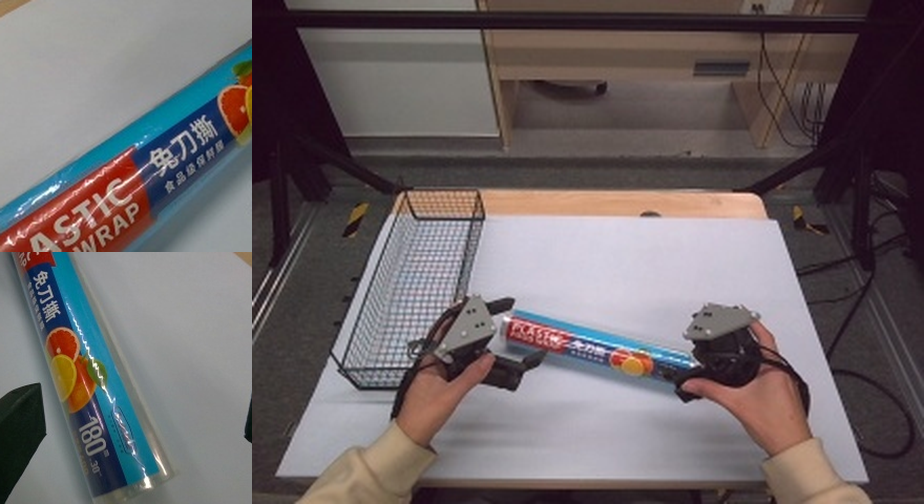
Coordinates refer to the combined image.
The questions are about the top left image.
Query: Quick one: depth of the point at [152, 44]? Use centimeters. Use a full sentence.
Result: The point at [152, 44] sits 38.4 centimeters from the camera.
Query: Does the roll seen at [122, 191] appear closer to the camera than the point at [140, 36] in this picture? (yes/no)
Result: Yes
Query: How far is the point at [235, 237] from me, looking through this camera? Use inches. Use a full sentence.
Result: In camera coordinates, the point at [235, 237] has a depth of 8.3 inches.
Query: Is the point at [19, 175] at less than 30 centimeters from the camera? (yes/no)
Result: Yes
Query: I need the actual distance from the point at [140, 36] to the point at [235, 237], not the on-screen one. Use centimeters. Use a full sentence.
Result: Taking depth into account, the point at [140, 36] and the point at [235, 237] are 25.3 centimeters apart.
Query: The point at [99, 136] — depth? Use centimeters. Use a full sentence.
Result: In this image, the depth of the point at [99, 136] is roughly 27.1 centimeters.
